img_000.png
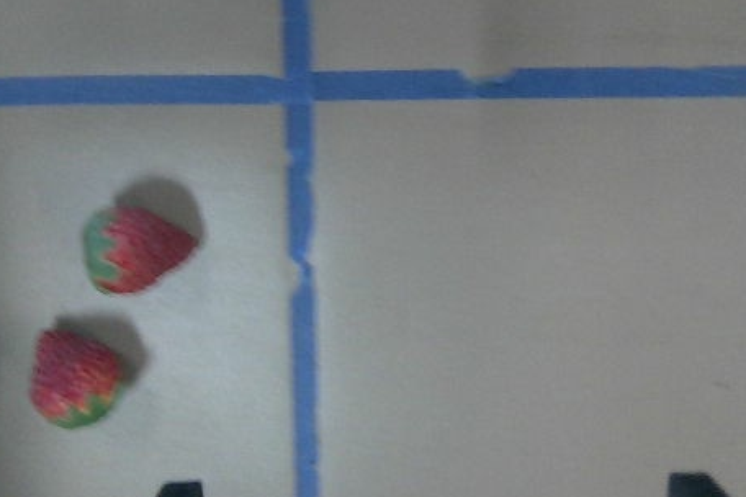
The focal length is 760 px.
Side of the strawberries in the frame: left.
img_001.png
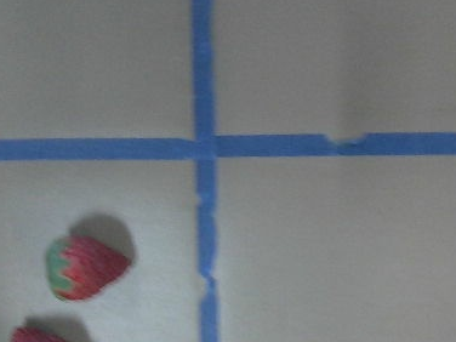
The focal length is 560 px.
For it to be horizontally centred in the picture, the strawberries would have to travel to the right.
